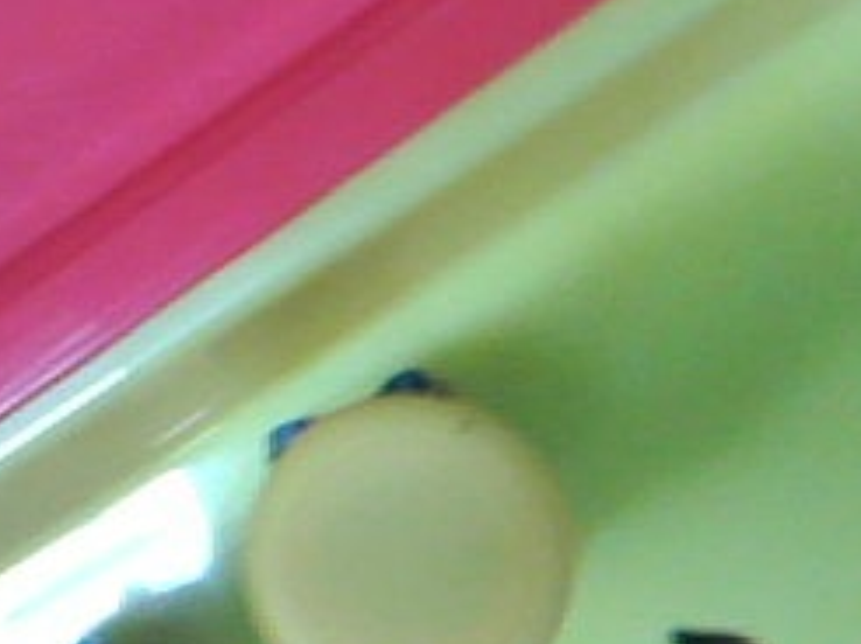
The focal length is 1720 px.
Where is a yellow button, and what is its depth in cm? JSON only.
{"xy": [407, 568], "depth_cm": 20.2}
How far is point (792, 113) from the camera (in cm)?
27.5
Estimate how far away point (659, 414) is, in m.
0.275
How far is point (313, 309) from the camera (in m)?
0.263
